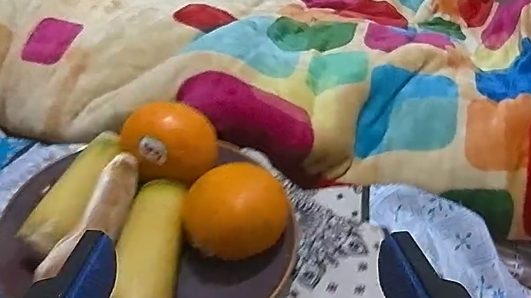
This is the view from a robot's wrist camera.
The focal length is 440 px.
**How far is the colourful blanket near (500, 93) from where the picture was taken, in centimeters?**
49.8 cm.

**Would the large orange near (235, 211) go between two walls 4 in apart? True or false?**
True.

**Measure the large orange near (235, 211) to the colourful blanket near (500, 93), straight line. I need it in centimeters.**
43.4 cm.

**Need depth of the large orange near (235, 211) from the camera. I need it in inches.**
9.3 in.

